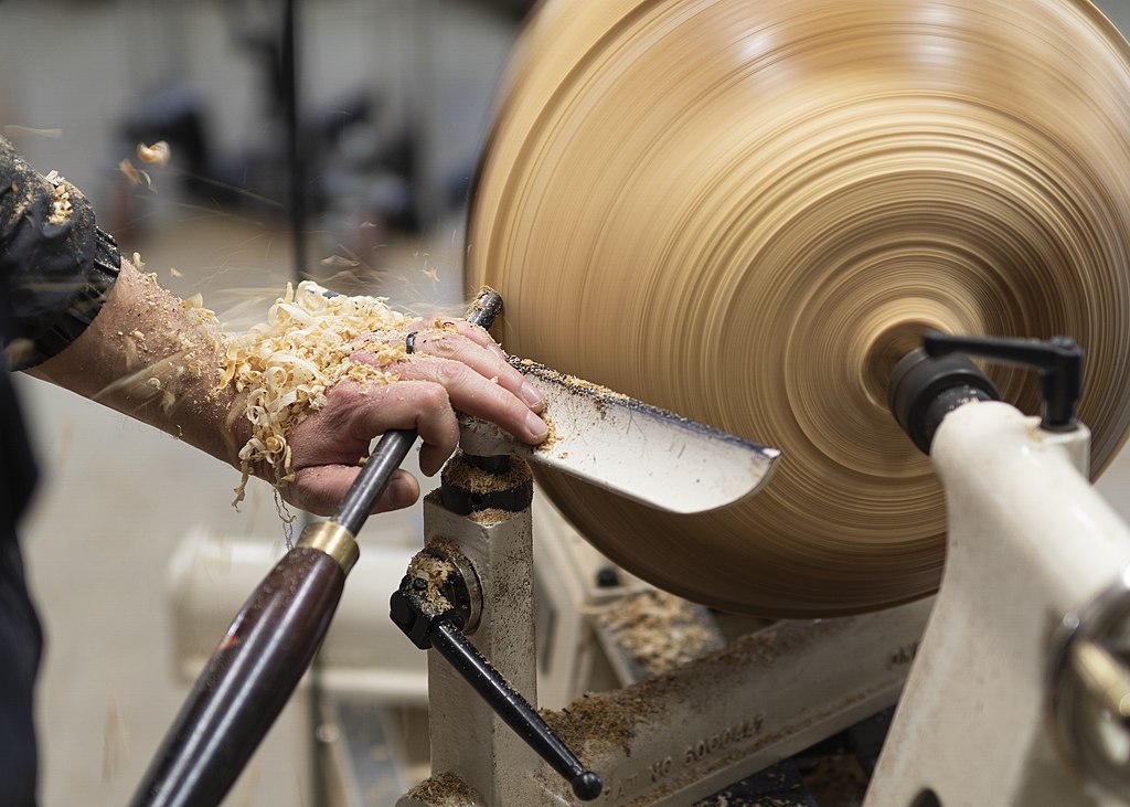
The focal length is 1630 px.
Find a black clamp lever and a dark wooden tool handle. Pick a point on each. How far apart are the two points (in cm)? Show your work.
Black clamp lever: pixel (441, 629), depth ≈ 88.7 cm
Dark wooden tool handle: pixel (245, 682), depth ≈ 72.9 cm
Offset in the image plane ≈ 7.6 cm
Depth offset = 88.7 - 72.9 = 15.8 cm
Total distance = √(offset in the image plane² + depth offset²) = √(7.6² + 15.8²) = 17.5 cm
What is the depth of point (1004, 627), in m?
0.745
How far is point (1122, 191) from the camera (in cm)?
94.9
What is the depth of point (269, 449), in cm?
93.3
